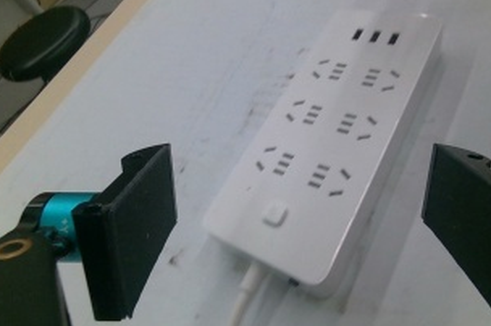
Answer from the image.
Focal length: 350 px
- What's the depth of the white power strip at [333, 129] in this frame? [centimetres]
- The white power strip at [333, 129] has a depth from the camera of 23.0 cm.
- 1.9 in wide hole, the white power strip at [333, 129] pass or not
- No.
